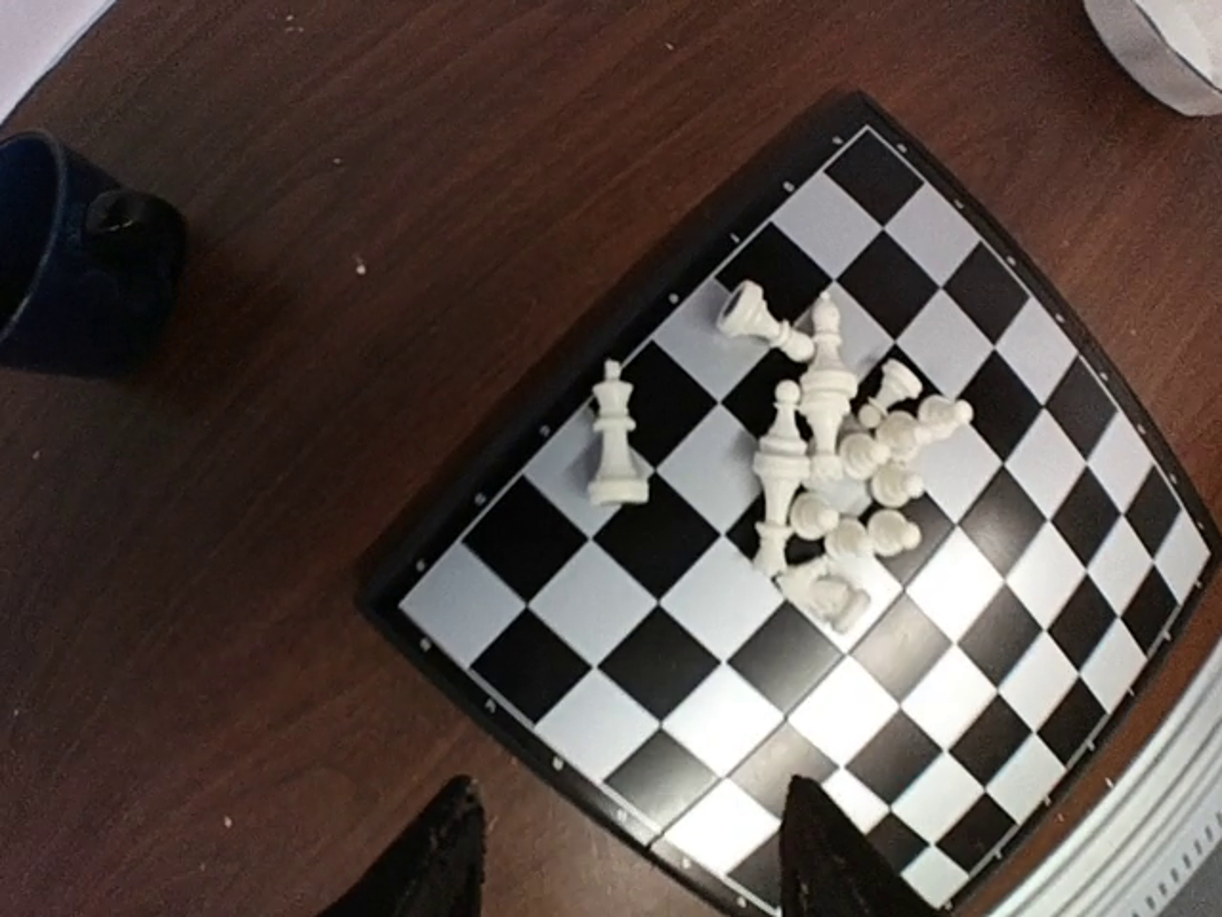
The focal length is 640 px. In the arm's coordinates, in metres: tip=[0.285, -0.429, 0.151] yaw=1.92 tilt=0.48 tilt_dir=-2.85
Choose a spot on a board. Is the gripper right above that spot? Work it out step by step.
Board: at (617, 640)
Going straight down, the gripper lands at: (623, 650)
Error right in the image ≈ -0.003 m
Error up in the image ≈ 0.004 m
Image right, in the arm's axes = (cos(yaw), sin(yaw)) = (cos(1.92), sin(1.92)) = (-0.342, 0.940)
Image up, in the arm's axes = (-sin(yaw), cos(yaw)) = (-0.940, -0.342)
Move = error right · image right + error up · image up = -0.003 · (-0.342, 0.940) + 0.004 · (-0.940, -0.342) = (-0.003, -0.004) m
Goal = tip + move = (0.285, -0.429) + (-0.003, -0.004) = (0.282, -0.433) m
Length of the move = √((-0.003)² + (-0.004)²) = 0.005 m
Lined up (within 0.02 m)? 0.005 < 0.02, so yes
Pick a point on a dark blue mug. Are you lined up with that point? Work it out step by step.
Dark blue mug: at (90, 247)
Going straight down, the gripper lands at: (623, 650)
Error right in the image ≈ -0.188 m
Error up in the image ≈ 0.135 m
Image right, in the arm's axes = (cos(yaw), sin(yaw)) = (cos(1.92), sin(1.92)) = (-0.342, 0.940)
Image up, in the arm's axes = (-sin(yaw), cos(yaw)) = (-0.940, -0.342)
Move = error right · image right + error up · image up = -0.188 · (-0.342, 0.940) + 0.135 · (-0.940, -0.342) = (-0.063, -0.223) m
Goal = tip + move = (0.285, -0.429) + (-0.063, -0.223) = (0.222, -0.652) m
Length of the move = √((-0.063)² + (-0.223)²) = 0.232 m
Lined up (within 0.02 m)? 0.232 ≥ 0.02, so no
